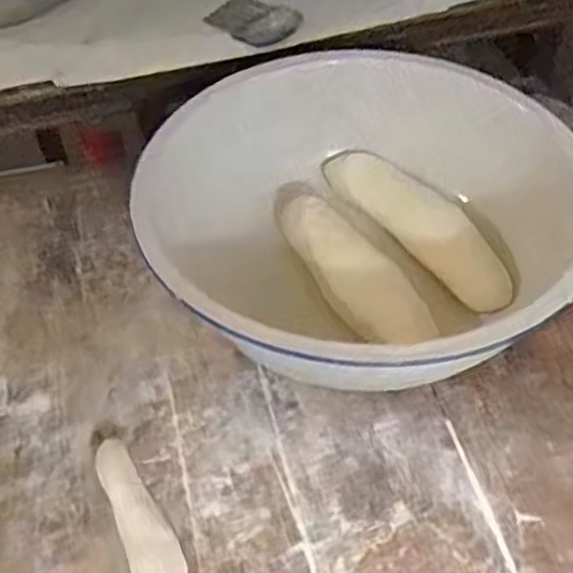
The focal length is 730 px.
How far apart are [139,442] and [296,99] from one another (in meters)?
0.362

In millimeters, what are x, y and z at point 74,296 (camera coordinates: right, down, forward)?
(-212, 10, 728)

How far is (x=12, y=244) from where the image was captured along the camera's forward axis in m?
0.758

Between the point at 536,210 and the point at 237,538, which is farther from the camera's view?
the point at 536,210

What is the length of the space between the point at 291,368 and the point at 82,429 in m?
0.192

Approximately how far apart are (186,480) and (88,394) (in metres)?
0.129

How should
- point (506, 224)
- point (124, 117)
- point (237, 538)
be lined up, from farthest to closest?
1. point (124, 117)
2. point (506, 224)
3. point (237, 538)

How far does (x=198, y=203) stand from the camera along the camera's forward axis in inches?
29.13

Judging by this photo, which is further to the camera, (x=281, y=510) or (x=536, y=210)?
(x=536, y=210)

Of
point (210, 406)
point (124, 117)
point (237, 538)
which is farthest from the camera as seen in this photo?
point (124, 117)

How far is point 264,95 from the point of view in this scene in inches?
28.48

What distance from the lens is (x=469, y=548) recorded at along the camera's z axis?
21.62 inches

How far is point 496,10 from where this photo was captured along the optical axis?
0.825m

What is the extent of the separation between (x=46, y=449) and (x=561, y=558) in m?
0.407

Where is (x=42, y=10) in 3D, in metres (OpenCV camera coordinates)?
(-0.279, -0.316, 0.808)

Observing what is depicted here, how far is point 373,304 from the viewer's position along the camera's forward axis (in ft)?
2.325

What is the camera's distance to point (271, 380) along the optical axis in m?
0.648

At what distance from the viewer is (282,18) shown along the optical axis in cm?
78.0

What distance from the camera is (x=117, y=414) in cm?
64.1

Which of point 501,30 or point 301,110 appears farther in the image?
point 501,30

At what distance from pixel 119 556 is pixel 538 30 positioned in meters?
0.725

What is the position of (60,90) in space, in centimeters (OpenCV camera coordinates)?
(-23.9, -20.7, 75.4)

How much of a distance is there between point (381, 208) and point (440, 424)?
203 millimetres
